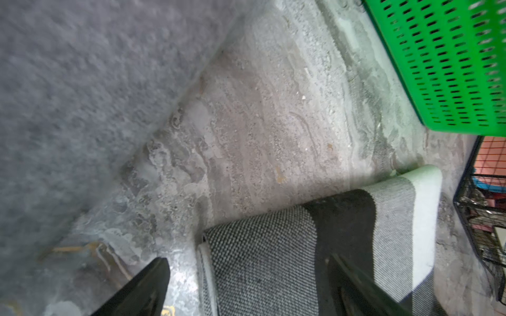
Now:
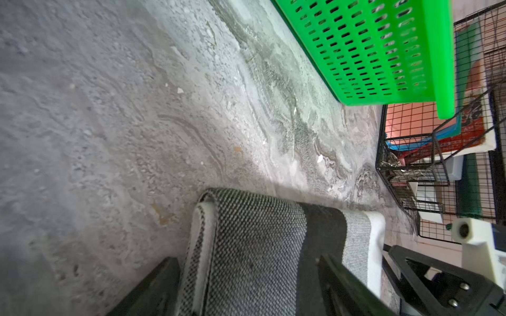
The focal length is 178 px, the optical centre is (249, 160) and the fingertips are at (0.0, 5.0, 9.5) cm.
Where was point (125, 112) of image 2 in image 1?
[274, 107]
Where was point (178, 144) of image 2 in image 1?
[296, 132]
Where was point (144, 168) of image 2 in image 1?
[277, 143]
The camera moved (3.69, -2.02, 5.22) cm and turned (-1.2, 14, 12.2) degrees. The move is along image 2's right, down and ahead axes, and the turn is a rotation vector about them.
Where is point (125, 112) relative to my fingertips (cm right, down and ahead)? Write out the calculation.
Match in image 1: (274, 107)
Lens distortion: small
With the camera's turn undone = (274, 107) rotated by (1.2, -14, -12.2) degrees = (218, 103)
Shift in x = 218 - 125 = 93 px
Pixels from centre = 218 - 249 = -31 px
Depth = (focal length · move right - pixels from centre · move ahead) / shift = (178 · 3.69 - (-31) · 5.22) / 93 = (656.82 - (-161.82)) / 93 = 818.64 / 93 = 8.8 cm
Right of the camera = (x - centre x) · depth / focal length = (125 - 249) · 8.8 / 178 = -6.1 cm
Down from the camera = (y - centre y) · depth / focal length = (112 - 160) · 8.8 / 178 = -2.4 cm
From the fingertips = (right, down, depth) - fingertips = (-6.1, -2.4, 8.8) - (0.0, 5.0, 9.5) = (-6.1, -7.4, -0.7) cm
Between the fingers? no
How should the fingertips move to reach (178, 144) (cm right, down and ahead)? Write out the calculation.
Match in image 1: (296, 132)
Lens distortion: small
With the camera's turn undone = (296, 132) rotated by (1.2, -14, -12.2) degrees = (245, 125)
Shift in x = 245 - 178 = 67 px
Pixels from centre = 245 - 249 = -4 px
Depth = (focal length · move right - pixels from centre · move ahead) / shift = (178 · 3.69 - (-4) · 5.22) / 67 = (656.82 - (-20.88)) / 67 = 677.7 / 67 = 10.1 cm
Right of the camera = (x - centre x) · depth / focal length = (178 - 249) · 10.1 / 178 = -4.0 cm
Down from the camera = (y - centre y) · depth / focal length = (144 - 160) · 10.1 / 178 = -0.9 cm
From the fingertips = (right, down, depth) - fingertips = (-4.0, -0.9, 10.1) - (0.0, 5.0, 9.5) = (-4.0, -5.9, 0.6) cm
Between the fingers? no
